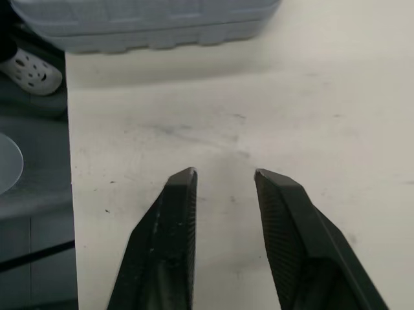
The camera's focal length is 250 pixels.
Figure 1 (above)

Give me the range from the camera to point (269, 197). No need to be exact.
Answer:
8 cm.
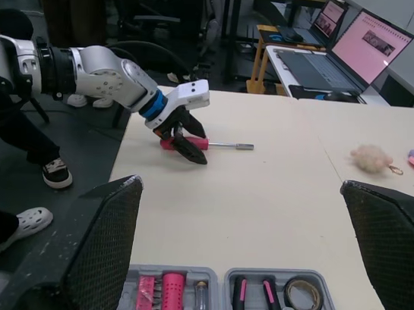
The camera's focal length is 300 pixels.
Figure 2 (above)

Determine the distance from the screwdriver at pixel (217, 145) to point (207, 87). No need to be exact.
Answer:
12 cm.
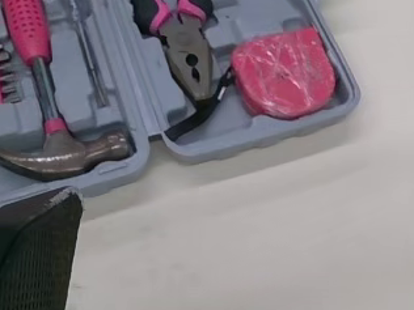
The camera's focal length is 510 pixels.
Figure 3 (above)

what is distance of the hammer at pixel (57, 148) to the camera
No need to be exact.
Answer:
28 cm.
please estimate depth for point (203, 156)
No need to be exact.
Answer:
29 cm.
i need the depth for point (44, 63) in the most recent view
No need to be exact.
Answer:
31 cm.
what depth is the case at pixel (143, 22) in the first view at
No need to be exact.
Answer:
12 cm.
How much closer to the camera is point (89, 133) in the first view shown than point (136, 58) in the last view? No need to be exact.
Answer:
17 cm.
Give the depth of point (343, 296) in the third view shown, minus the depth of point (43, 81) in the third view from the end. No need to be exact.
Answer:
-46 cm.
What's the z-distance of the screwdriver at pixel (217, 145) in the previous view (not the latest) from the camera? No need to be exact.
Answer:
57 cm.
